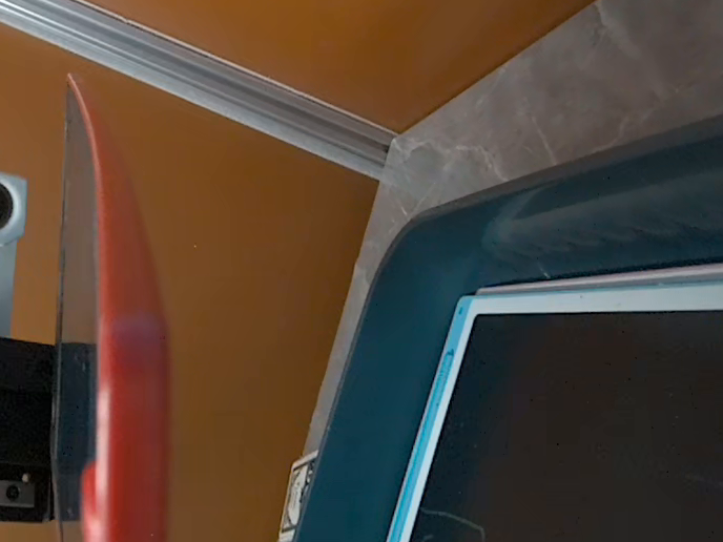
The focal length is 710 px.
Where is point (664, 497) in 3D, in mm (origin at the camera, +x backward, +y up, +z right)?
(-304, -71, 96)

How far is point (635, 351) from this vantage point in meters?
0.341

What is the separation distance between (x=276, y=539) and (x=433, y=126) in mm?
420

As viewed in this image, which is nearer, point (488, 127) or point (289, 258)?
point (488, 127)

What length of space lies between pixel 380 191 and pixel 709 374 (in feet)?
1.600

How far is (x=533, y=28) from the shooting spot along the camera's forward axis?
0.613m

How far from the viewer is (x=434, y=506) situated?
1.421ft

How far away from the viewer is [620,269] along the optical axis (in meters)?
0.371

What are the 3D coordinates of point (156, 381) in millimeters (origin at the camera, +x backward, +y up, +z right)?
(-65, -10, -19)

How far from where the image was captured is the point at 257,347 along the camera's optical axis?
79.2cm

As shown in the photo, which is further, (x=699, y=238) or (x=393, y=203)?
(x=393, y=203)

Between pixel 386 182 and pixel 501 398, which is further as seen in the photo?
pixel 386 182

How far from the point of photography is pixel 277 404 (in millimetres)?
793

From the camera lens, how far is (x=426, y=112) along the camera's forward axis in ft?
2.579

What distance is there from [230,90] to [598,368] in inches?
21.45

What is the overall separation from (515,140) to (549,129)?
3.7 cm

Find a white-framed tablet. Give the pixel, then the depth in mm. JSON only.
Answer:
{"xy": [661, 533], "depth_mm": 300}

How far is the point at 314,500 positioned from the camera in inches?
18.31
